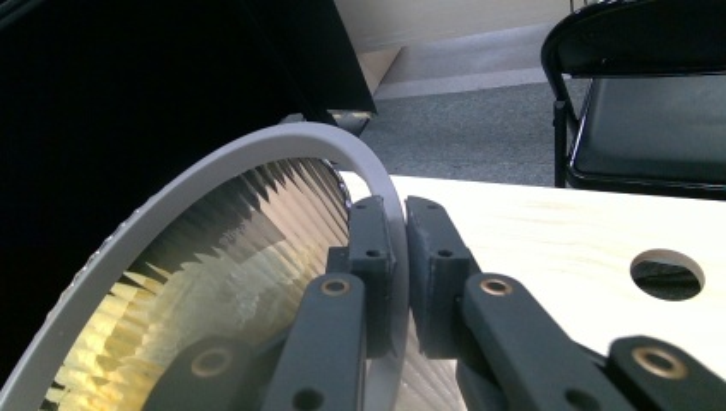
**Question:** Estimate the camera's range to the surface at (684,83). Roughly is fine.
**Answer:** 71 cm.

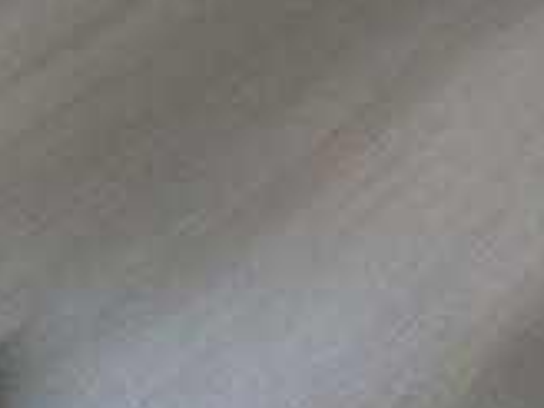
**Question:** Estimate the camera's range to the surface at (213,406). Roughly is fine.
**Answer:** 10 cm.

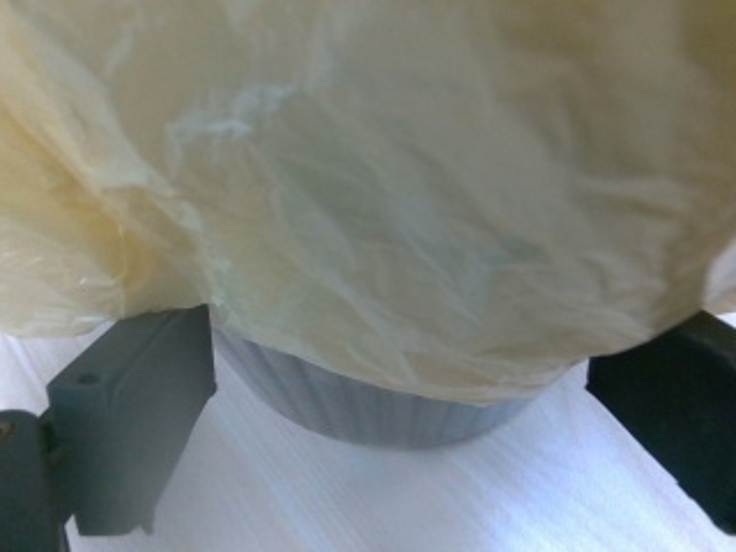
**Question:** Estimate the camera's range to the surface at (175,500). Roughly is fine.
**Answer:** 19 cm.

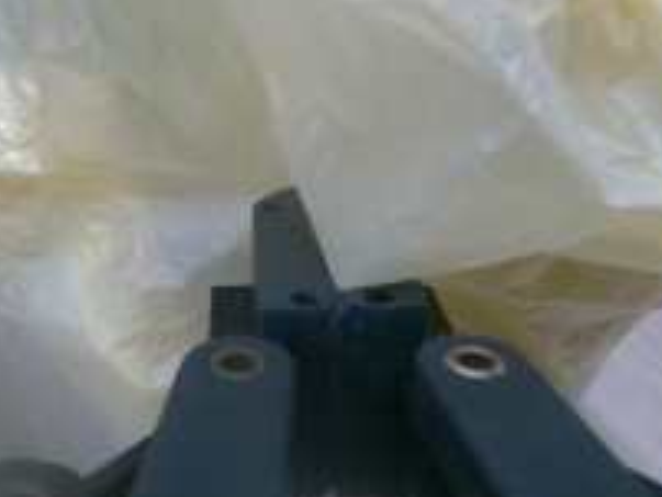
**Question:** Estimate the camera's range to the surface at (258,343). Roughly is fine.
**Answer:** 8 cm.

